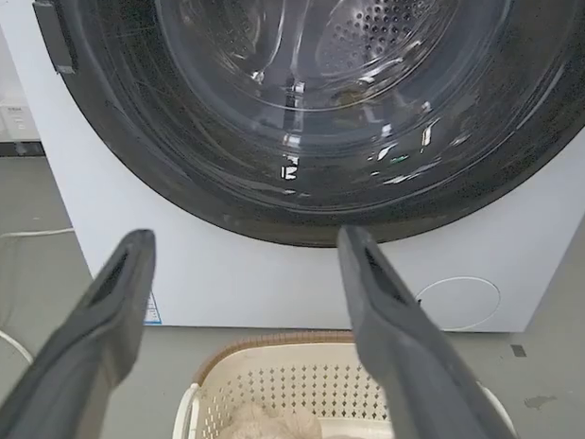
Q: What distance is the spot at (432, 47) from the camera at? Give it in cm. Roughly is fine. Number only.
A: 46
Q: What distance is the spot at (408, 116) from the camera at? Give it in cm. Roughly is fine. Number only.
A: 48
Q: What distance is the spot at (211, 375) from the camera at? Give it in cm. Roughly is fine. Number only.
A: 50
